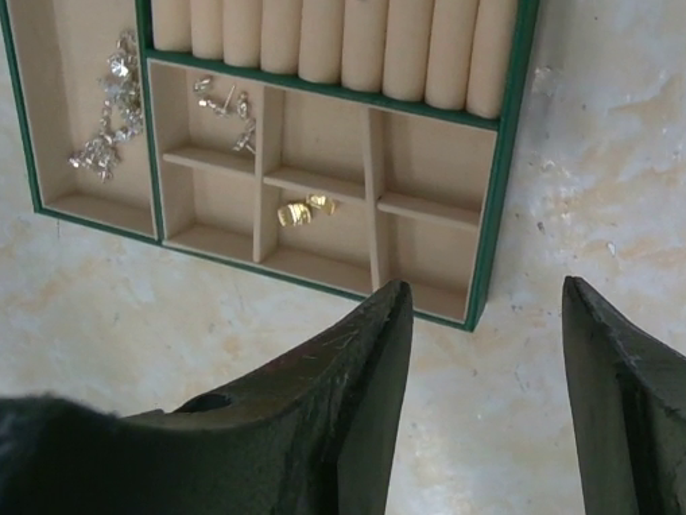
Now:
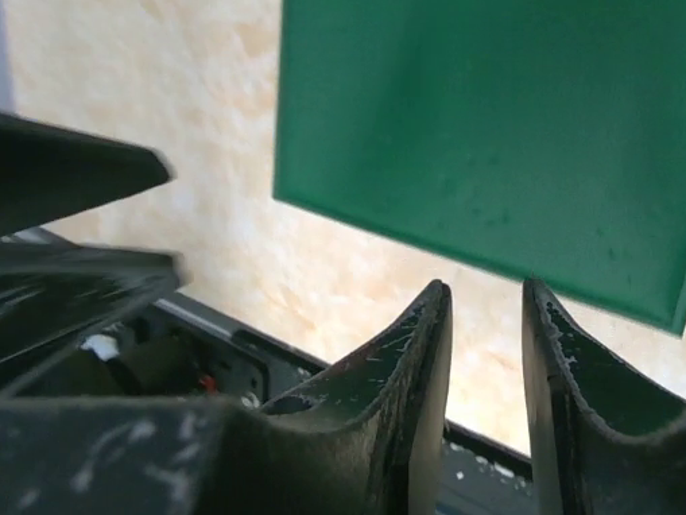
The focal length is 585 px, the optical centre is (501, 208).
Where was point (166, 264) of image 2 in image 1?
moved
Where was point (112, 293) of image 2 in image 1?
moved
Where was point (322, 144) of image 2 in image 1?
out of view
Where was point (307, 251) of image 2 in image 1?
hidden
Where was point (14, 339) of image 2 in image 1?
moved
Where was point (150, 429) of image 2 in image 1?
on the gripper
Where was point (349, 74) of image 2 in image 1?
out of view
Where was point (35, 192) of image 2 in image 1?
moved
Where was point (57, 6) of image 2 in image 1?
out of view
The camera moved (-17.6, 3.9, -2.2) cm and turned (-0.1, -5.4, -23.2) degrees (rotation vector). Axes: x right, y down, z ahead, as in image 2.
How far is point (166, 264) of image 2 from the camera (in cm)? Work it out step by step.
In image 1: it moved, so can't triangulate
Depth ≈ 16.9 cm
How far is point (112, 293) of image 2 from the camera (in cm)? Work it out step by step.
In image 1: it moved, so can't triangulate
Depth ≈ 16.2 cm
